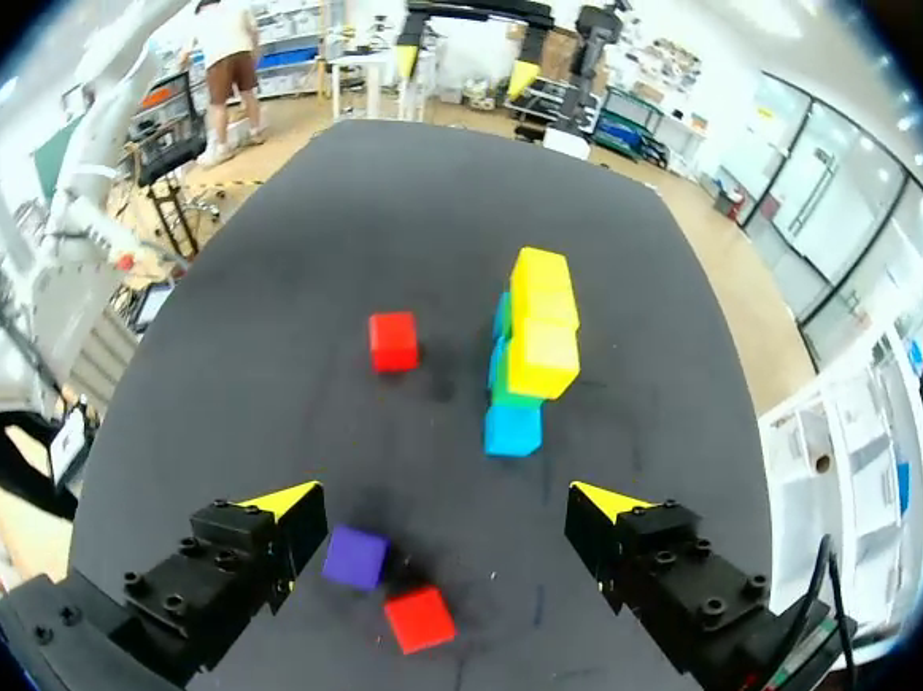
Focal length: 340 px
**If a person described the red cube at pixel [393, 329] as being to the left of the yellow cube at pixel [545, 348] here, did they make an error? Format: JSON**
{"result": "no"}

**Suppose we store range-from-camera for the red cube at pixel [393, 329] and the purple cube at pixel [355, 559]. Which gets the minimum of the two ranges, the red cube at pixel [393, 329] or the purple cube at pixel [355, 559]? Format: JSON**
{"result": "the purple cube"}

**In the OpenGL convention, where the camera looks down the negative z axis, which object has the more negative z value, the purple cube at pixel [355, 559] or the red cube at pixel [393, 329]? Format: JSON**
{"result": "the red cube"}

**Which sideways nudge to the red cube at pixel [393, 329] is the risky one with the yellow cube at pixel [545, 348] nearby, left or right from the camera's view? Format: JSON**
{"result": "right"}

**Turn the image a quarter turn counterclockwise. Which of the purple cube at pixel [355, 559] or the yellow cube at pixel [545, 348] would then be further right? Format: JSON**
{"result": "the purple cube"}

